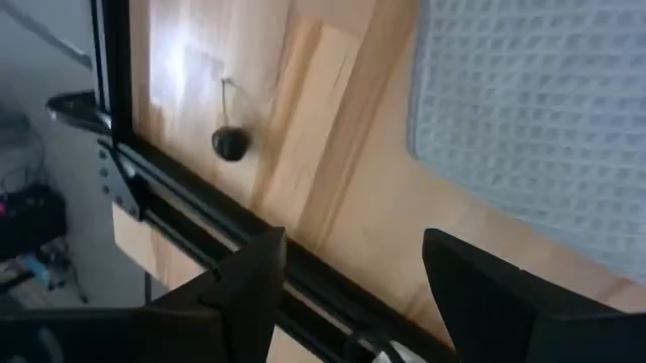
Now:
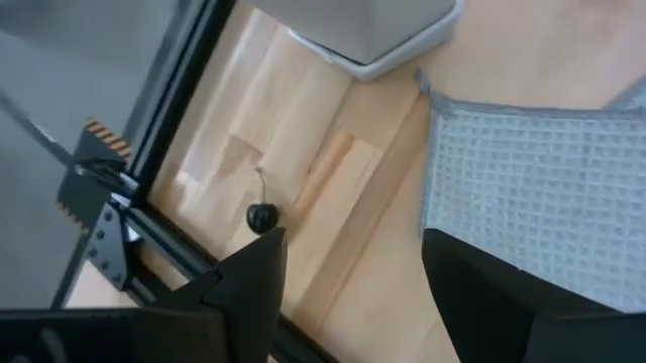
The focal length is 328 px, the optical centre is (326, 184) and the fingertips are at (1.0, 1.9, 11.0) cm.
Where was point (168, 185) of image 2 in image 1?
[145, 109]
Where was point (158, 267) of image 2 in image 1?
[165, 196]
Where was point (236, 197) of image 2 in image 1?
[211, 114]
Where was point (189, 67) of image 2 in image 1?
out of view
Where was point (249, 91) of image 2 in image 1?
out of view
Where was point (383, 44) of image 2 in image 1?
out of view
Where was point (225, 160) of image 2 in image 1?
[188, 75]
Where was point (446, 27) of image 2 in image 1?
out of view
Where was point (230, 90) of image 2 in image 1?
out of view
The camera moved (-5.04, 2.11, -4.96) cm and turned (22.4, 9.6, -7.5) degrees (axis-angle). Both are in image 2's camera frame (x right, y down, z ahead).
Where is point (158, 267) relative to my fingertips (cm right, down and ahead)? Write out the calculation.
Match in image 1: (165, 196)
Lens distortion: small
Without the rotation = (165, 196) rotated by (-22.4, -9.6, 7.5) degrees = (61, 312)
Disparity in x = 61 - 158 = -97 px
Pixels from centre = 61 - 326 = -265 px
Depth = (focal length * move right - pixels from centre * move ahead) / disparity = (328 * (-5.04) - (-265) * (-4.96)) / (-97) = (-1653.12 - 1314.4) / (-97) = -2967.52 / (-97) = 30.6 cm
Right of the camera = (x - centre x) * depth / focal length = (158 - 326) * 30.6 / 328 = -15.7 cm
Down from the camera = (y - centre y) * depth / focal length = (267 - 184) * 30.6 / 328 = 7.7 cm
Offset = (right, down, depth) - fingertips = (-15.7, 7.7, 30.6) - (1.0, 1.9, 11.0) = (-16.7, 5.8, 19.6) cm
If I closed now, would that point be between the fingertips? no
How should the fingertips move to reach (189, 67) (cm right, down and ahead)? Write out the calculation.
Match in image 1: out of view, so can't triangulate
Estimated depth ~ 29.1 cm
Right of the camera ~ -12.3 cm
Down from the camera ~ -10.6 cm
Offset = (right, down, depth) - fingertips = (-12.3, -10.6, 29.1) - (1.0, 1.9, 11.0) = (-13.3, -12.5, 18.1) cm
If I closed now, would that point be between the fingertips? no
